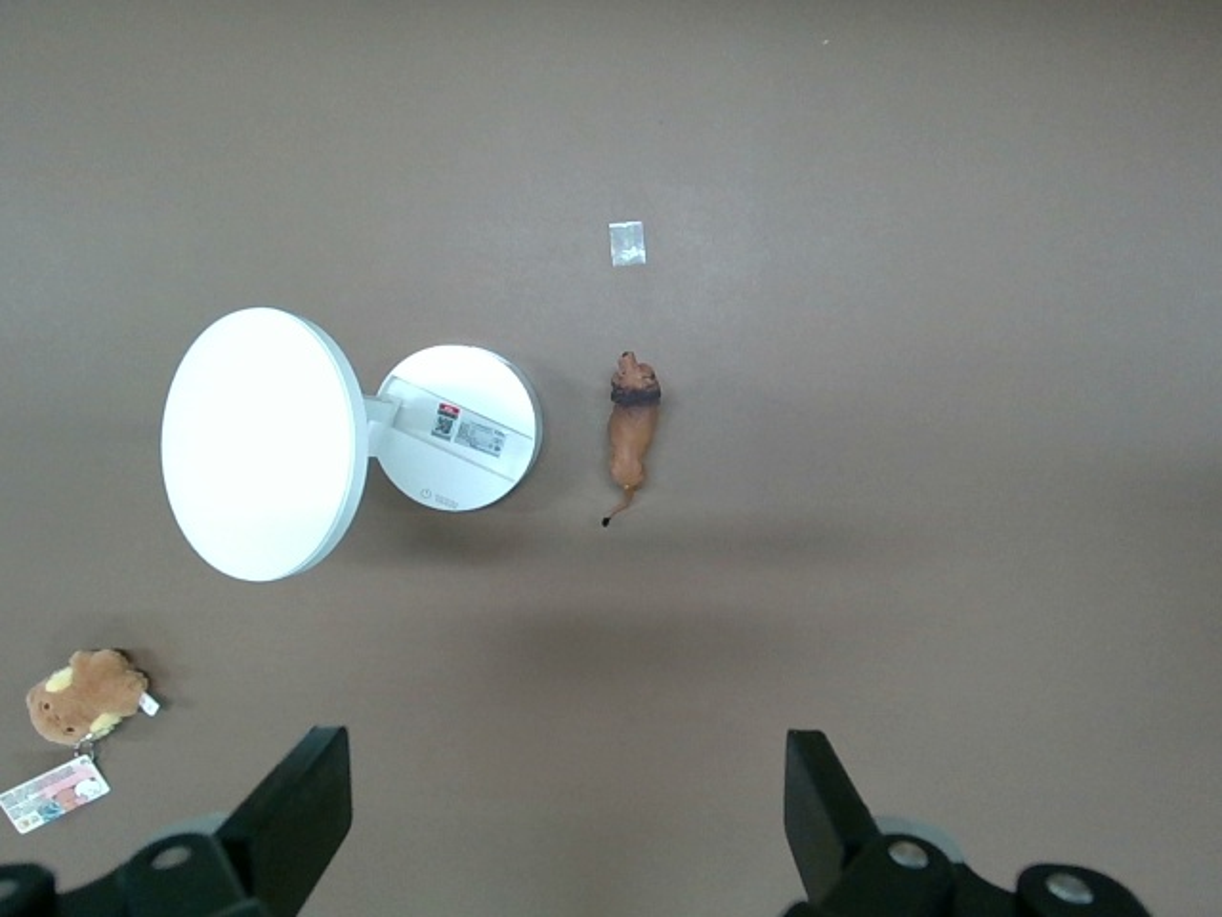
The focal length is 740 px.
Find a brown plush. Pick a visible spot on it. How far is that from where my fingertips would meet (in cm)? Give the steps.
Where the fingertips would meet: pixel (570, 746), depth ~ 16.4 cm
Brown plush: pixel (86, 698), depth ~ 55.7 cm
Forward = object depth - fingertip depth = 55.7 - 16.4 = 39.3 cm
Right of the fingertips ~ -39.3 cm
Down from the fingertips ~ 11.4 cm
Total distance = sqrt(forward**2 + right**2 + down**2) = sqrt(39.3**2 + (-39.3)**2 + 11.4**2) = 56.7 cm
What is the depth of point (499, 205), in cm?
52.8
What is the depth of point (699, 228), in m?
0.525
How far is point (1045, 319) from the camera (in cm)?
52.4
